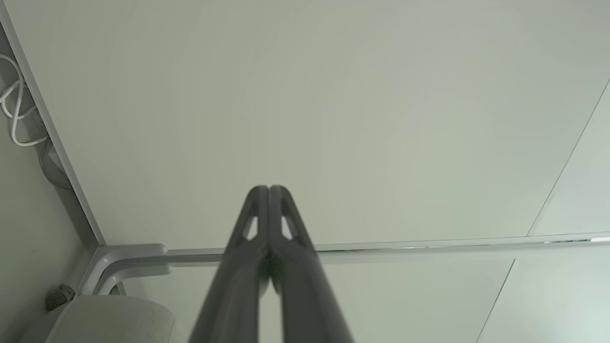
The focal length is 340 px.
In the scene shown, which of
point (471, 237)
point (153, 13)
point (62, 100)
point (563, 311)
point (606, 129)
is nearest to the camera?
point (153, 13)

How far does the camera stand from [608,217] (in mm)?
960

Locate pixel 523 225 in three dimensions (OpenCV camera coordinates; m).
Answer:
(0.596, 0.149, 0.945)

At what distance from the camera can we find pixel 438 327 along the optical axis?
116.1 cm

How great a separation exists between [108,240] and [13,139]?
34.9 centimetres

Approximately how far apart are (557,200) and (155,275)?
1.123m

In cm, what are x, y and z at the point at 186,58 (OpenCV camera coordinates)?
(-22.5, -21.7, 62.1)

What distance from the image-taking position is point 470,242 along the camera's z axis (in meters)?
0.961

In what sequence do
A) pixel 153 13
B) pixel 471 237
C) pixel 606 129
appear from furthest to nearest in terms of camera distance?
pixel 471 237 > pixel 606 129 > pixel 153 13

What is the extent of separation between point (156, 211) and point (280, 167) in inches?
13.43

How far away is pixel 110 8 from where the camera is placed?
559 millimetres

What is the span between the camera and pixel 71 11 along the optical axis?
21.75 inches

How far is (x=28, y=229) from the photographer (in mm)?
673

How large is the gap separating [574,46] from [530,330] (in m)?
0.999

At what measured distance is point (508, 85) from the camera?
710mm

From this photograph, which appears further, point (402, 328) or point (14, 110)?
point (402, 328)

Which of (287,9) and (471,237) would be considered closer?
(287,9)

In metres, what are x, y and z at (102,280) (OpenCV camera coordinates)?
(-0.559, 0.303, 0.872)

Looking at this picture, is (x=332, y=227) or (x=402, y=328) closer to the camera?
(x=332, y=227)

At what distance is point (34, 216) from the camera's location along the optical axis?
695 mm

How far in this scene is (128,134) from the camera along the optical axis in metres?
0.693

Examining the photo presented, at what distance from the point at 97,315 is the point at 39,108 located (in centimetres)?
43.9

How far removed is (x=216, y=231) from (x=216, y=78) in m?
0.417
